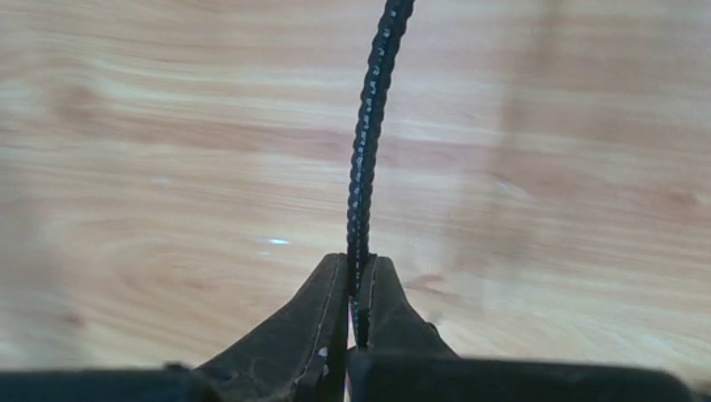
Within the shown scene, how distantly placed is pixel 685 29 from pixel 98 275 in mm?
335

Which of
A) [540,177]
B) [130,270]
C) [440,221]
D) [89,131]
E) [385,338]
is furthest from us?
[130,270]

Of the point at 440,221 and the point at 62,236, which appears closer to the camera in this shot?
the point at 440,221

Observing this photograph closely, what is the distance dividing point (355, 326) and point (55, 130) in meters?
0.27

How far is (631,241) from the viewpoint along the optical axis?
0.686 feet

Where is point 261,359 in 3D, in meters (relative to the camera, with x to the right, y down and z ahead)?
(-0.013, 0.022, 0.078)

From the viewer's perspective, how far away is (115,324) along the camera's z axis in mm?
372

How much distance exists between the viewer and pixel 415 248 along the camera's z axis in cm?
25.0

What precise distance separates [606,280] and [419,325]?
15.7cm

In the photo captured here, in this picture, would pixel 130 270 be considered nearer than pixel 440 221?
No

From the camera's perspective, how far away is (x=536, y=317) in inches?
9.53

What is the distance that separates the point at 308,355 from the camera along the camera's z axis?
0.08 meters

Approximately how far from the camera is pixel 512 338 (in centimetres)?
25.2

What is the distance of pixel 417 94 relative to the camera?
8.51 inches

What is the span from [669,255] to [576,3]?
100mm

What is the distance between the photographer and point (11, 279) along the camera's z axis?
1.301 feet

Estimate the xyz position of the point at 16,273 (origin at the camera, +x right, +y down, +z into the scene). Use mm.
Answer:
(-233, 50, 391)

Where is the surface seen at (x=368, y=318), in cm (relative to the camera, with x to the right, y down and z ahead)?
(0.2, 2.0, 9.6)

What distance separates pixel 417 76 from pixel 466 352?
13.4cm

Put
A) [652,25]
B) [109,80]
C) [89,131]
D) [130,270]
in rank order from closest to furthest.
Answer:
[652,25], [109,80], [89,131], [130,270]

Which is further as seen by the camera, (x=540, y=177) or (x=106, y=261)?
(x=106, y=261)

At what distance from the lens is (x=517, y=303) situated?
0.24 m

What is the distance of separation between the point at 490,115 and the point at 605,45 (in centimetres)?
4.6
